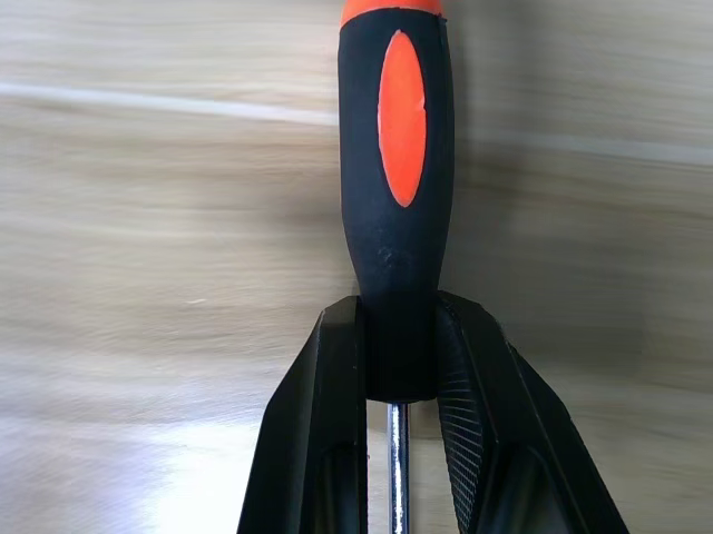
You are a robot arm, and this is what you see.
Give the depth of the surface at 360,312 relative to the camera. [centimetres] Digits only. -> 8.6
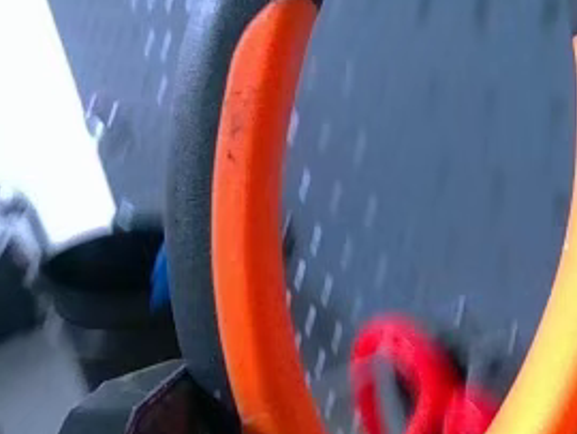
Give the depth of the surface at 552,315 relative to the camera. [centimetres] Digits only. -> 8.7
